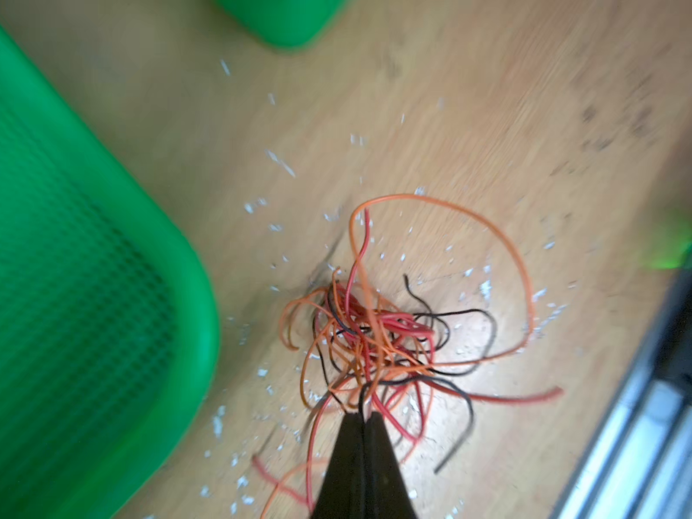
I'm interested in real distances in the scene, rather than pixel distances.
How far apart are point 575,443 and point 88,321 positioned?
0.359m

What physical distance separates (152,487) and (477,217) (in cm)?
29.6

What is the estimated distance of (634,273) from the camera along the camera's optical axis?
0.732ft

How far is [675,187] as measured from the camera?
0.232 meters

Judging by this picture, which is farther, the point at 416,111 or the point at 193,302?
the point at 416,111

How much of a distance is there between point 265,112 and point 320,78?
0.052 meters

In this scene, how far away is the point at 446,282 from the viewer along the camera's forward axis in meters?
0.221

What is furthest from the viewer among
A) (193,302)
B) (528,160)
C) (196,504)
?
(528,160)

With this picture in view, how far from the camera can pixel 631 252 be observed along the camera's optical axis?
22.5cm

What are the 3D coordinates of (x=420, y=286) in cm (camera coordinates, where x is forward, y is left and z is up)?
(22.0, -5.7, -1.9)

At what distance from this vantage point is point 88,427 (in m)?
0.199

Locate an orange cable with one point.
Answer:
(402, 200)

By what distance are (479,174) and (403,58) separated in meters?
0.111

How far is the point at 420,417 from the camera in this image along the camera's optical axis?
20.9cm

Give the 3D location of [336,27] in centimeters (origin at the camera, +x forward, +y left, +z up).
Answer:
(24.5, 0.7, 18.1)

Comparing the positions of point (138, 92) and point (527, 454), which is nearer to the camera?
point (527, 454)

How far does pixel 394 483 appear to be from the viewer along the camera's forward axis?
0.066 metres

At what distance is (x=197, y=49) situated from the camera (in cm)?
24.1
